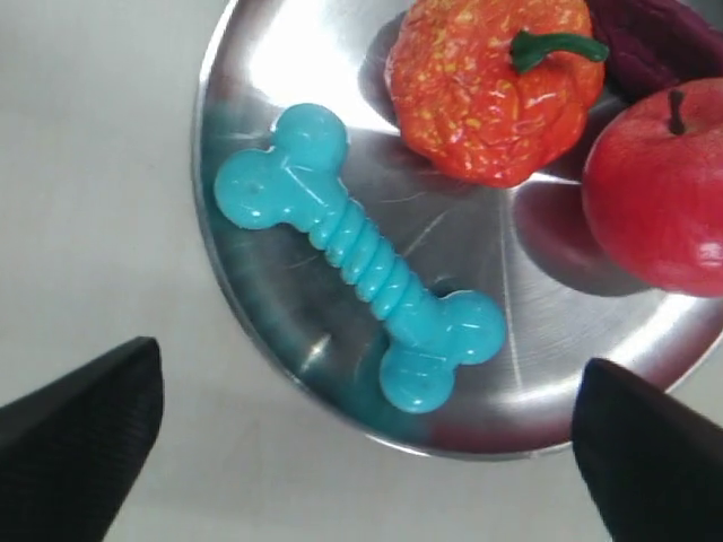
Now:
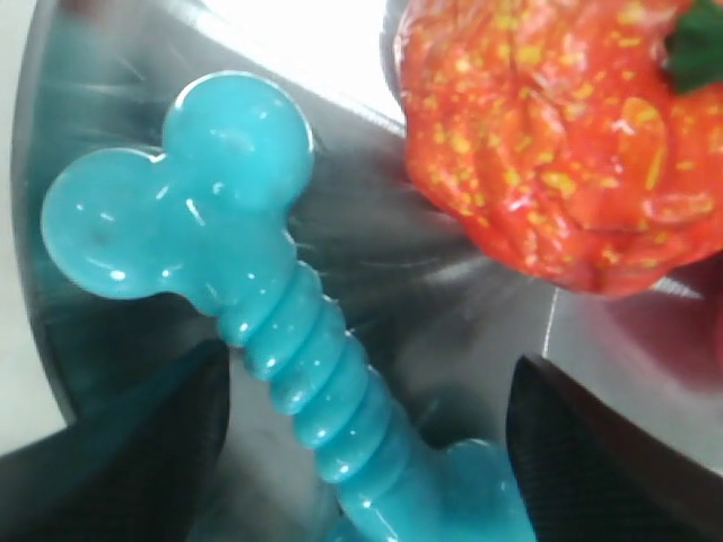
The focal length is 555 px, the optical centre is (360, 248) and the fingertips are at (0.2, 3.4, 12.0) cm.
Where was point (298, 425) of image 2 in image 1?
[359, 287]
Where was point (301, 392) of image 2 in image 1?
[358, 266]
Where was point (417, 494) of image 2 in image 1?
[426, 313]
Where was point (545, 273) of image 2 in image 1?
[477, 174]
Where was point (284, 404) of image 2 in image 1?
[350, 275]
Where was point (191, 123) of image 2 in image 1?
[286, 130]
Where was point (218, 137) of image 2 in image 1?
[301, 135]
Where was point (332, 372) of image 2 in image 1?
[374, 253]
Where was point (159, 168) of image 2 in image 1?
[272, 155]
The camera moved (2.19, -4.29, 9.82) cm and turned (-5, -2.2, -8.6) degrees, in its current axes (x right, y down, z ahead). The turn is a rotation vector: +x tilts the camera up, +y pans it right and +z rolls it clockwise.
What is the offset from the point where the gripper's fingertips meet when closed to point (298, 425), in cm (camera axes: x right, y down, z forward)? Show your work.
Match in image 1: (359, 287)
Lens distortion: small
Without the rotation = (359, 287) rotated by (5, 2.2, 8.6) degrees = (378, 240)
Parallax in y = 240 - 425 = -185 px
Pixels from centre = 240 - 248 = -8 px
Depth = (focal length * move down - pixels from centre * move ahead) / parallax = (555 * (-4.29) - (-8) * 9.82) / (-185) = (-2380.95 - (-78.56)) / (-185) = -2302.39 / (-185) = 12.4 cm
Right of the camera = (x - centre x) * depth / focal length = (298 - 360) * 12.4 / 555 = -1.4 cm
Down from the camera = (y - centre y) * depth / focal length = (425 - 248) * 12.4 / 555 = 4.0 cm
Offset = (right, down, depth) - fingertips = (-1.4, 4.0, 12.4) - (0.2, 3.4, 12.0) = (-1.6, 0.6, 0.4) cm
Between the fingers? yes
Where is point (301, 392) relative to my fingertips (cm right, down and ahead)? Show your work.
Match in image 1: (358, 266)
Lens distortion: small
Without the rotation = (358, 266) rotated by (5, 2.2, 8.6) degrees = (380, 219)
Parallax in y = 219 - 392 = -173 px
Pixels from centre = 219 - 248 = -29 px
Depth = (focal length * move down - pixels from centre * move ahead) / parallax = (555 * (-4.29) - (-29) * 9.82) / (-173) = (-2380.95 - (-284.78)) / (-173) = -2096.17 / (-173) = 12.1 cm
Right of the camera = (x - centre x) * depth / focal length = (301 - 360) * 12.1 / 555 = -1.3 cm
Down from the camera = (y - centre y) * depth / focal length = (392 - 248) * 12.1 / 555 = 3.1 cm
Offset = (right, down, depth) - fingertips = (-1.3, 3.1, 12.1) - (0.2, 3.4, 12.0) = (-1.5, -0.3, 0.1) cm
Between the fingers? yes
